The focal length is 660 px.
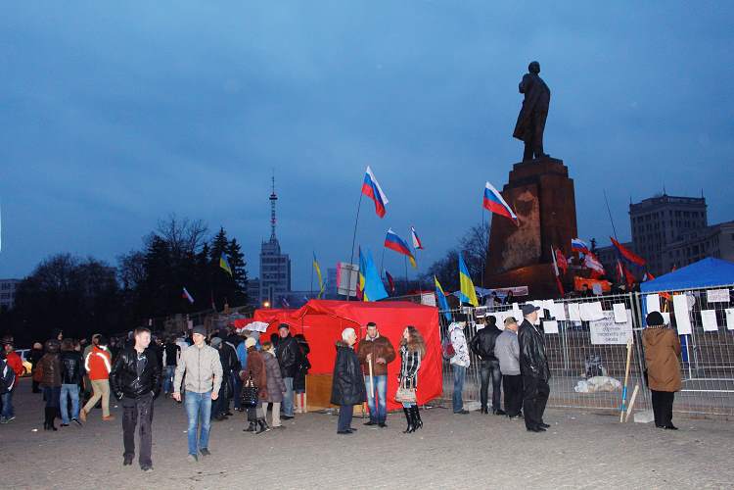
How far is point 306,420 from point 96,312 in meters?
54.7

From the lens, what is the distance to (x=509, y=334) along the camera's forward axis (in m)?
10.8

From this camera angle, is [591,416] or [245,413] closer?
[591,416]

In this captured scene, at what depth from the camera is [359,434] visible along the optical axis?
32.6ft

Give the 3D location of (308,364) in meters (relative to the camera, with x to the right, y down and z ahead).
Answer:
(-1.15, 2.35, 13.05)

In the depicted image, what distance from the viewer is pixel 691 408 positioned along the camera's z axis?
33.7 ft

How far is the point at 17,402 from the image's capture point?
60.1ft

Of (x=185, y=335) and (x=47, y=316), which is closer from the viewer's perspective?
(x=185, y=335)

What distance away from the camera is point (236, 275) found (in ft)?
211

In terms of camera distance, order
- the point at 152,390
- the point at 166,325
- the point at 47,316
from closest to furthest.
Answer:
the point at 152,390 < the point at 166,325 < the point at 47,316

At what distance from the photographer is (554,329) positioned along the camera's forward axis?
12.9 metres

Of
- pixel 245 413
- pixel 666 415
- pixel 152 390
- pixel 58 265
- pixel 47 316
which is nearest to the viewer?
pixel 152 390

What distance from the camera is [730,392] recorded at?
11734mm

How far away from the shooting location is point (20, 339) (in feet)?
189

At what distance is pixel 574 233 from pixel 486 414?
564 inches

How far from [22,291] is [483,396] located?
206ft

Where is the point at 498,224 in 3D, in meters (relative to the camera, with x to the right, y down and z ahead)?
(5.00, -0.76, 25.12)

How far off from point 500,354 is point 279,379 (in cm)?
363

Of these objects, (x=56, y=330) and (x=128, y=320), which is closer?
(x=56, y=330)

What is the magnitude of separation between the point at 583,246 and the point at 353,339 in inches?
582

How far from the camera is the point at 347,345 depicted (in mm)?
10320

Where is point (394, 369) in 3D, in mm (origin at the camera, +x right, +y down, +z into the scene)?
(535, 2391, 12680)

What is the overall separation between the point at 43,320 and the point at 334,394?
54.4 m
